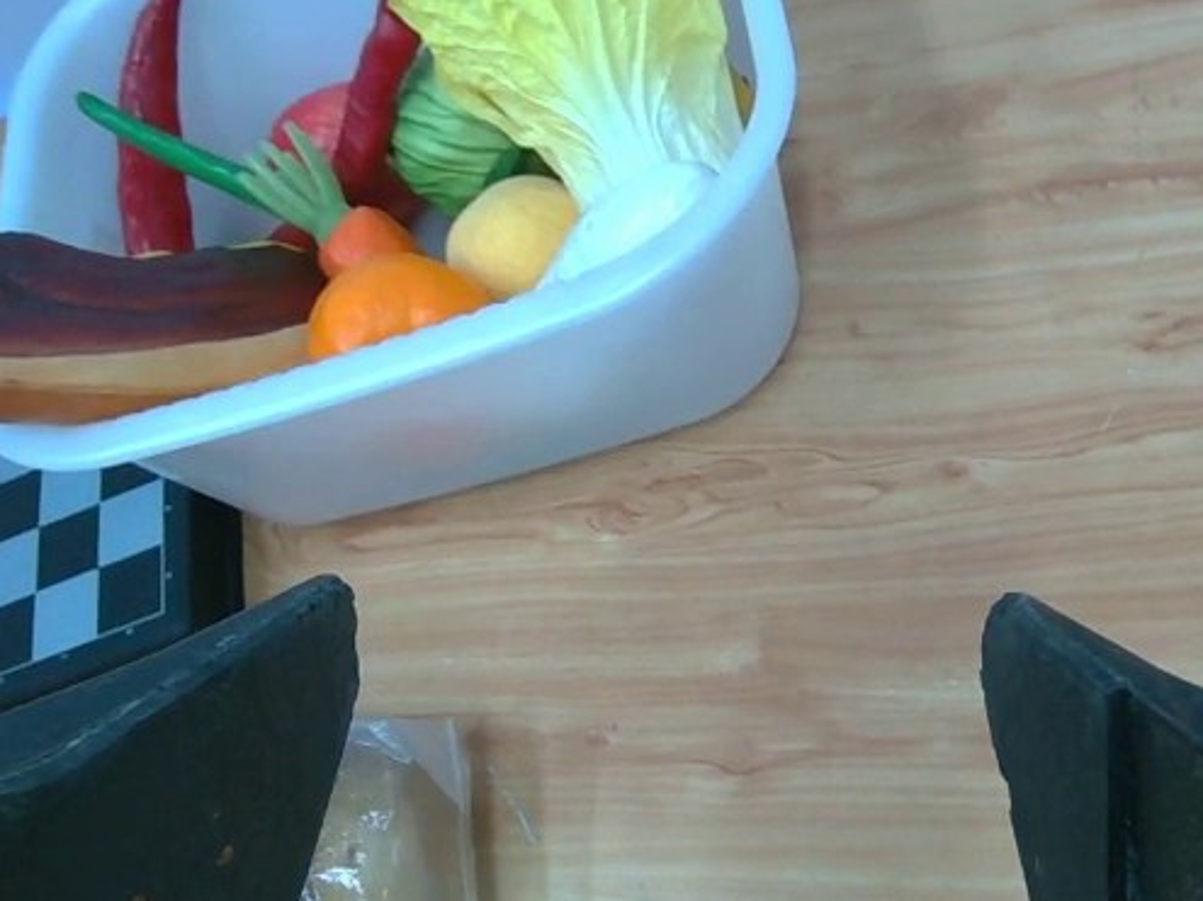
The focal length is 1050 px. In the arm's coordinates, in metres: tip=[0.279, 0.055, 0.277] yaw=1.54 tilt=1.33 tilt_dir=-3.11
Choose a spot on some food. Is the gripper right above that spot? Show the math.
Food: at (13, 326)
Spot straight below the gripper: (889, 830)
Offset right in the image ≈ -0.268 m
Offset up in the image ≈ 0.156 m
Image right, in the arm's axes = (cos(yaw), sin(yaw)) = (cos(1.54), sin(1.54)) = (0.031, 1.000)
Image up, in the arm's axes = (-sin(yaw), cos(yaw)) = (-1.000, 0.031)
Move = offset right · image right + offset up · image up = -0.268 · (0.031, 1.000) + 0.156 · (-1.000, 0.031) = (-0.164, -0.263) m
New position = tip + move = (0.279, 0.055) + (-0.164, -0.263) = (0.115, -0.208) m
Distance to move = √((-0.164)² + (-0.263)²) = 0.310 m
Lined up (within 0.02 m)? 0.310 ≥ 0.02, so no
